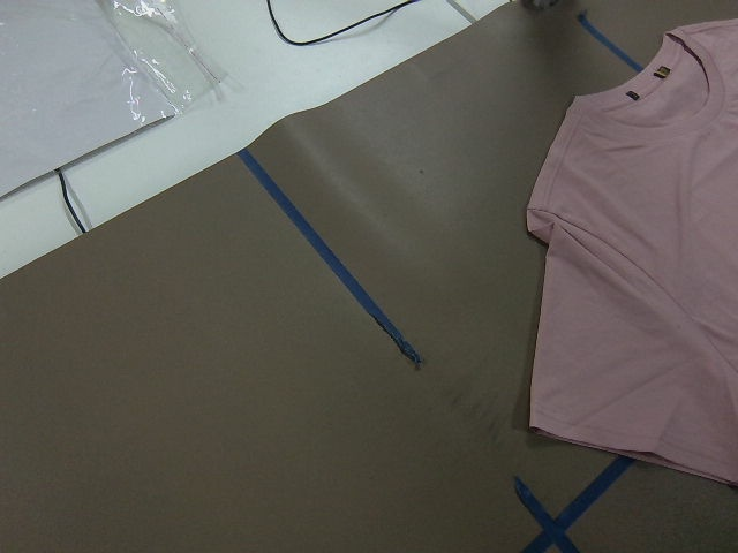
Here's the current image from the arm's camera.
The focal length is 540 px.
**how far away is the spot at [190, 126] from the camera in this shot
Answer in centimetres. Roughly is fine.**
63cm

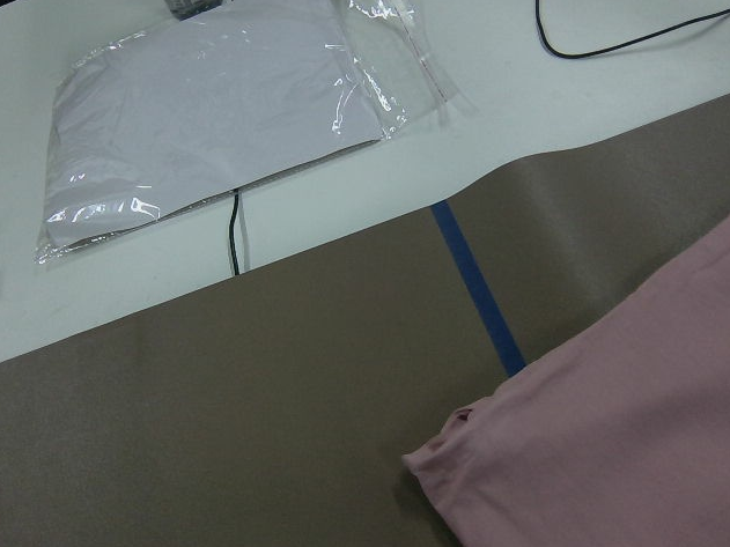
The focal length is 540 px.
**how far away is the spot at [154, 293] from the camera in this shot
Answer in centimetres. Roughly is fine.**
46cm

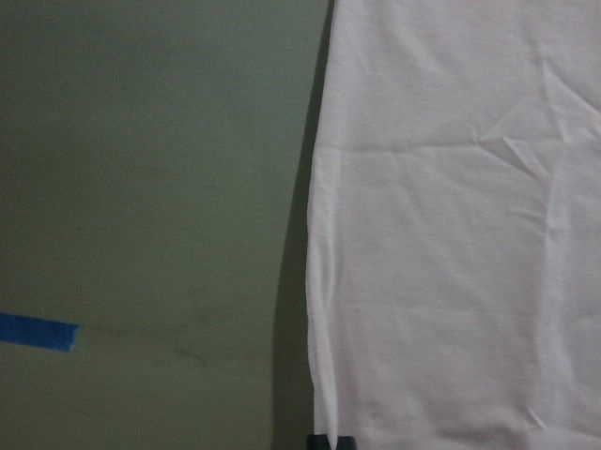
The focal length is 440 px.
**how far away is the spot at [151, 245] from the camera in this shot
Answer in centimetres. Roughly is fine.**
16cm

